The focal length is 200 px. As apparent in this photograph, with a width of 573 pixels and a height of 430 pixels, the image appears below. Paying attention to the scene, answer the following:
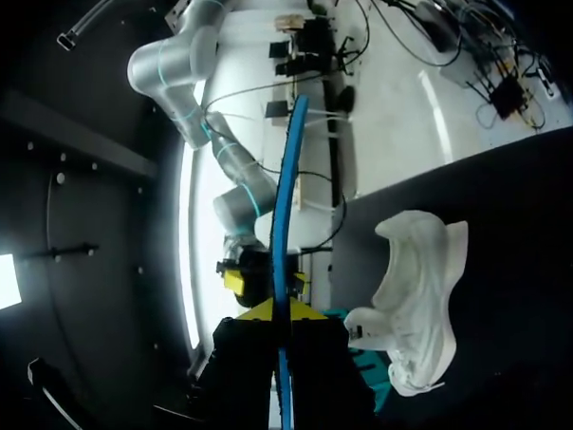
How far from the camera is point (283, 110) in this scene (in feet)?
9.574

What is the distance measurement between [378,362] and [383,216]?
1.129 feet

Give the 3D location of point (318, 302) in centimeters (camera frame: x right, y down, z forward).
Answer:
(54.2, 146.4, 312.1)

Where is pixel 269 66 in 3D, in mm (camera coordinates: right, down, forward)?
(-314, -2994, 3230)

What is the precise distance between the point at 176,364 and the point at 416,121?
493.8cm

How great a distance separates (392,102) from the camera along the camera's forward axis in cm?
143.0

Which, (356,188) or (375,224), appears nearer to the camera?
(375,224)

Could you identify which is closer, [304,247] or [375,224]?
[375,224]

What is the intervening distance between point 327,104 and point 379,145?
1967mm

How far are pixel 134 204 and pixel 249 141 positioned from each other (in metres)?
2.185

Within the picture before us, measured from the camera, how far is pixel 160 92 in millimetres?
316

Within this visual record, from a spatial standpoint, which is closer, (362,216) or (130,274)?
(362,216)

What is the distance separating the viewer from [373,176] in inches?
79.23

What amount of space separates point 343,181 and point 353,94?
4.379ft

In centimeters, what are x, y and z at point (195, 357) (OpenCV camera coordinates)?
(-172.0, 269.3, 281.3)

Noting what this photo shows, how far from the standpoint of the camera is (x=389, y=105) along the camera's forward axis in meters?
1.487

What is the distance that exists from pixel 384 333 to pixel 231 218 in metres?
0.399

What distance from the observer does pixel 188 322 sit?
2.542m

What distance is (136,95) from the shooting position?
6.987 ft

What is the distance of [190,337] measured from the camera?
2.514 m

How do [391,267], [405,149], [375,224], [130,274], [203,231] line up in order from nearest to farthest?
[391,267]
[375,224]
[405,149]
[130,274]
[203,231]

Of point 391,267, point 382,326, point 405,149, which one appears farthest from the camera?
point 405,149

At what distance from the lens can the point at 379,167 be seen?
1.855 metres
